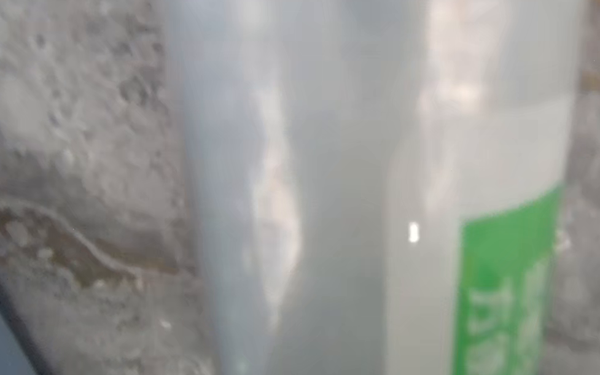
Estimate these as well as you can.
the spot at pixel 62,357 vs the spot at pixel 145,54 nearer camera - The spot at pixel 145,54
distance the spot at pixel 73,105 to the spot at pixel 98,281 - 3.7 centimeters
Euclidean the spot at pixel 82,285–the spot at pixel 0,108 - 3.8 centimeters
the spot at pixel 73,105 range from camera - 9.0 centimeters
